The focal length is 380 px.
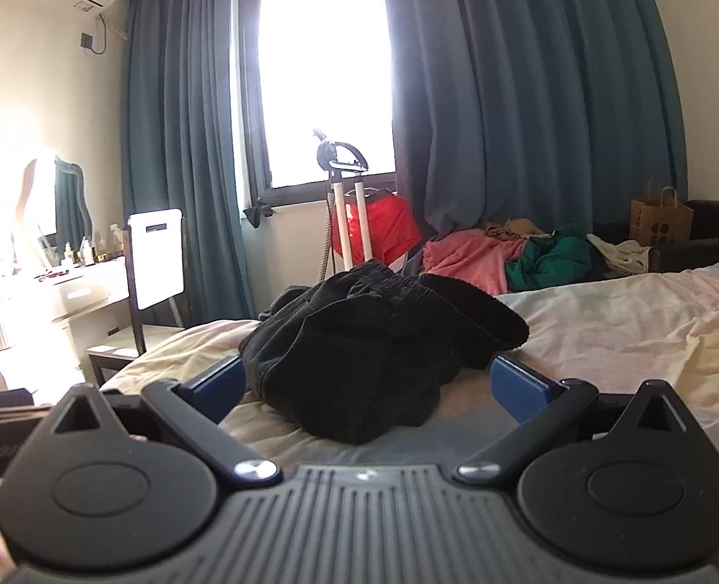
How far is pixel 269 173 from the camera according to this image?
2.02 meters

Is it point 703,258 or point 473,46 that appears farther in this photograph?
point 473,46

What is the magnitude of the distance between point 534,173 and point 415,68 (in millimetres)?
742

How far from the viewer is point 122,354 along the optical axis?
1344mm

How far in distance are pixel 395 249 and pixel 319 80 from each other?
1.07 metres

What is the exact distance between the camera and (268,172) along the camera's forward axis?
2.01m

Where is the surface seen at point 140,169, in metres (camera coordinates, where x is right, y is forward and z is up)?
(-1.367, 2.038, 0.739)

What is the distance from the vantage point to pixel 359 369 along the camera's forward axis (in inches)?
16.96

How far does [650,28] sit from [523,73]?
83.4 cm

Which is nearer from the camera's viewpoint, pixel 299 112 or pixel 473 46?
pixel 473 46

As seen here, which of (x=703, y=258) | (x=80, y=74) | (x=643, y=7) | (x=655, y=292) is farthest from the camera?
(x=80, y=74)

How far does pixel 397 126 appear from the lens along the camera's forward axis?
5.408ft

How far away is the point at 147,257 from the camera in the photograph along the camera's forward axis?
56.36 inches

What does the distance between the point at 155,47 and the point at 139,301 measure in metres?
1.69

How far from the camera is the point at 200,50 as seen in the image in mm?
1751

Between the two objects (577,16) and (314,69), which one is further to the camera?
(314,69)

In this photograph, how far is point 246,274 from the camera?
207.5cm

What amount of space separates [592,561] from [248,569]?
0.05m

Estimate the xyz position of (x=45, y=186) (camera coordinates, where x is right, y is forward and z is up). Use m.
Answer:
(-1.717, 1.520, 0.542)

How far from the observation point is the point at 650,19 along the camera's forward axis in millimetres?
1153

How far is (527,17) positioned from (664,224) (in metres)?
1.13

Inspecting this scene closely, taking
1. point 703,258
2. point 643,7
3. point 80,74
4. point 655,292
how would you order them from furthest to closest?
point 80,74, point 643,7, point 703,258, point 655,292

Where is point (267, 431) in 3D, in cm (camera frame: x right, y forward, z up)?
(-10.4, 40.7, -15.7)
